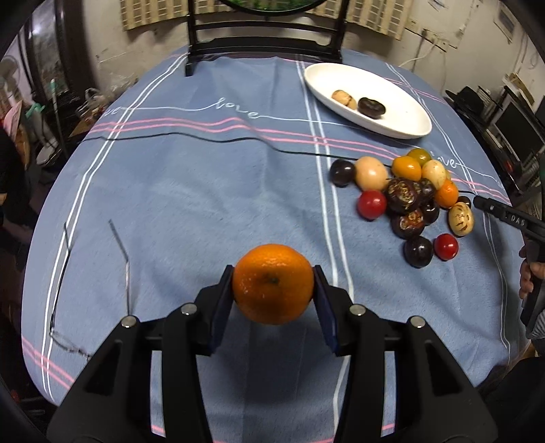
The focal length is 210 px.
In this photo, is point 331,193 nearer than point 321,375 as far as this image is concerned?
No

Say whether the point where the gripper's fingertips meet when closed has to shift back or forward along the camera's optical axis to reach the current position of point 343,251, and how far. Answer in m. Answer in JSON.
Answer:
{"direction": "forward", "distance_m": 0.052}

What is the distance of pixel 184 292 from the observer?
0.496 ft

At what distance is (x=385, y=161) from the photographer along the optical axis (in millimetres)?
251

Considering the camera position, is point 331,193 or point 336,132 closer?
point 331,193

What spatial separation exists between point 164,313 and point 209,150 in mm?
179

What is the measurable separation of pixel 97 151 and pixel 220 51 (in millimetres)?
363

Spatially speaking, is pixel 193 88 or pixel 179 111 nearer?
pixel 179 111

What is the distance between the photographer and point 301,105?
295mm

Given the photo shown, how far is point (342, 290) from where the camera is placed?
92 mm

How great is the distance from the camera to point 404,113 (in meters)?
0.33

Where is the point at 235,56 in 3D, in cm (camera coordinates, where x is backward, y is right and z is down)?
(-39.8, -9.1, -39.0)

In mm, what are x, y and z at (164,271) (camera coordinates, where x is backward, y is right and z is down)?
(-158, -92, 47)

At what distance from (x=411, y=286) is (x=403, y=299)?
19 millimetres

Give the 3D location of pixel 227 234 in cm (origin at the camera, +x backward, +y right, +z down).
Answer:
(-18.1, -3.9, 1.6)

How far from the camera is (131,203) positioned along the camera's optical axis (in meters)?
0.19

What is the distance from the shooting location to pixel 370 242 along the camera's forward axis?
19.0 cm

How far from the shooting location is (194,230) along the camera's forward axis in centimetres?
17.9

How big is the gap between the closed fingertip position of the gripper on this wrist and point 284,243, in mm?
53

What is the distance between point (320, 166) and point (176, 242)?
0.17 meters

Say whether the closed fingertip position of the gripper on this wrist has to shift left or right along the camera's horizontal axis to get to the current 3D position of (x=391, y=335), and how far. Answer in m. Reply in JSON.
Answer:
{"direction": "right", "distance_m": 0.048}

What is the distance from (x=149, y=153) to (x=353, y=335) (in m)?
0.27

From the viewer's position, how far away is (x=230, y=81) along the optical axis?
0.32 m

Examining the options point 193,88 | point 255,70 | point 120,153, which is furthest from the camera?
point 255,70

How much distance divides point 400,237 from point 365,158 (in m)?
0.10

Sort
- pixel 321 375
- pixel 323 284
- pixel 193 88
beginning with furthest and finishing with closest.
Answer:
pixel 193 88
pixel 321 375
pixel 323 284

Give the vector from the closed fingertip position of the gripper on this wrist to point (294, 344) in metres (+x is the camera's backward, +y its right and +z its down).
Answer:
(-0.008, 0.017, 0.063)
